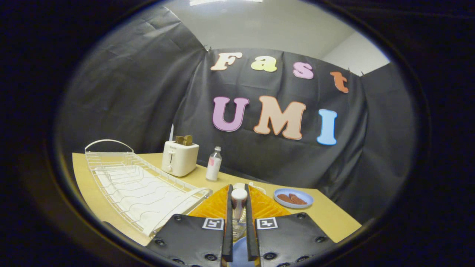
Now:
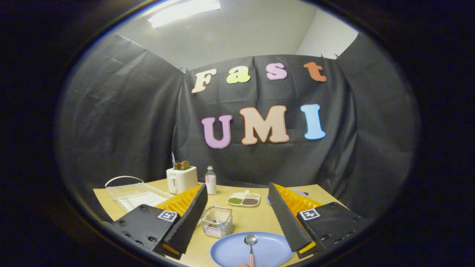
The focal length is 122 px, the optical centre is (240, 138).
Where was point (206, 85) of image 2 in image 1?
[227, 66]
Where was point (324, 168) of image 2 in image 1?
[327, 174]
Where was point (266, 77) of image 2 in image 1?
[292, 73]
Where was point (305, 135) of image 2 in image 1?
[318, 139]
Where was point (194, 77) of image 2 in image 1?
[217, 56]
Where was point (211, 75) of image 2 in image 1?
[236, 58]
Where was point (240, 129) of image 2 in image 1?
[255, 116]
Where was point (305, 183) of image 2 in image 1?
[306, 186]
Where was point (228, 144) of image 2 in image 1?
[238, 128]
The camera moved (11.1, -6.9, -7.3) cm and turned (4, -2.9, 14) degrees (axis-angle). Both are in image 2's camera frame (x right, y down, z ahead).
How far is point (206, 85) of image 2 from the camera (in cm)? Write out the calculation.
In image 1: (227, 66)
Lens distortion: too large to triangulate
Estimated depth ~ 115.8 cm
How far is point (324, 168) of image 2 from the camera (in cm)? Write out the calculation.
In image 1: (327, 174)
Lens distortion: too large to triangulate
Estimated depth ~ 70.3 cm
